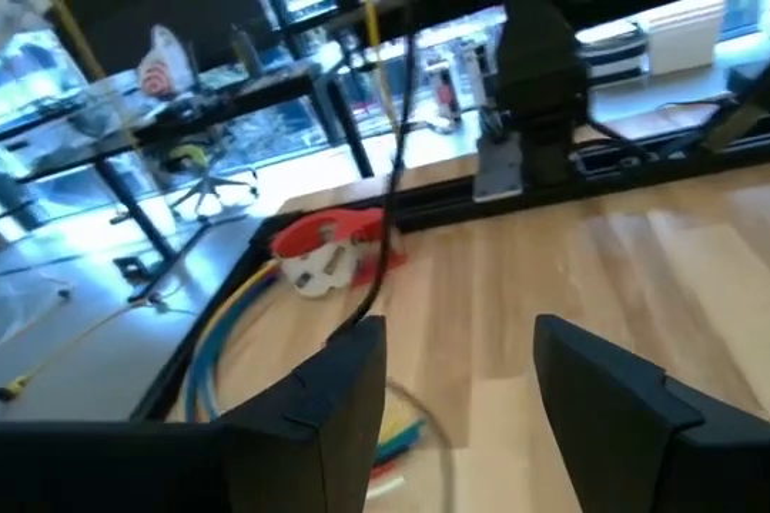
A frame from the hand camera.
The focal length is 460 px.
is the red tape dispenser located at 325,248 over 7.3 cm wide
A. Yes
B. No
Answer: A.
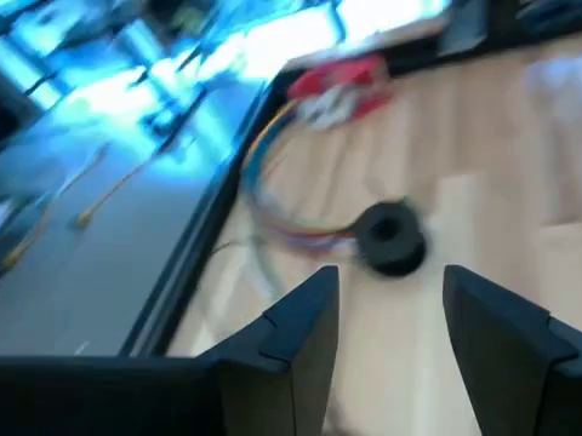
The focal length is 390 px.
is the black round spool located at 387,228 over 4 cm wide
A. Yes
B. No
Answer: A.
